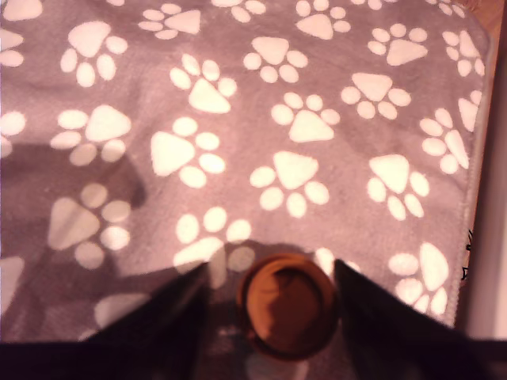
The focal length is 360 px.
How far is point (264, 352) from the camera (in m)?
0.099
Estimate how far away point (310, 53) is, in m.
0.189
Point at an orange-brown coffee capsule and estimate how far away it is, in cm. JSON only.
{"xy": [287, 301], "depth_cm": 10.4}
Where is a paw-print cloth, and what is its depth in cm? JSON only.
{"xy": [226, 134], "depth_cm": 15.9}
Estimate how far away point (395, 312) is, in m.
0.089
